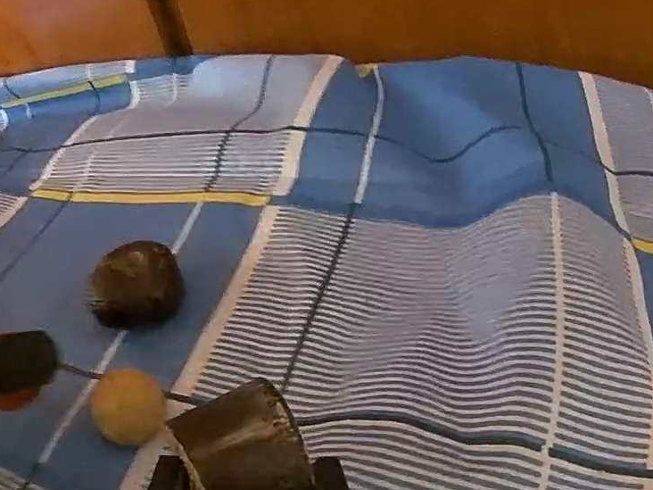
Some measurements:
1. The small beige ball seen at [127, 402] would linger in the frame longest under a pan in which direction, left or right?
Left
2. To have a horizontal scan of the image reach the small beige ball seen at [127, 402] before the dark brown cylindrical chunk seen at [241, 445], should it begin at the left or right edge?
Left
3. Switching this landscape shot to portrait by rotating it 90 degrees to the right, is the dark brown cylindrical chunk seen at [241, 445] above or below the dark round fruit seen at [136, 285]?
Below
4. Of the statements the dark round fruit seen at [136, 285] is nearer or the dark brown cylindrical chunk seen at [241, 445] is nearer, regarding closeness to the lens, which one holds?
The dark brown cylindrical chunk is nearer
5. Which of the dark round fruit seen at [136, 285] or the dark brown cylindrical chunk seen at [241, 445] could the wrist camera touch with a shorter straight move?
The dark brown cylindrical chunk
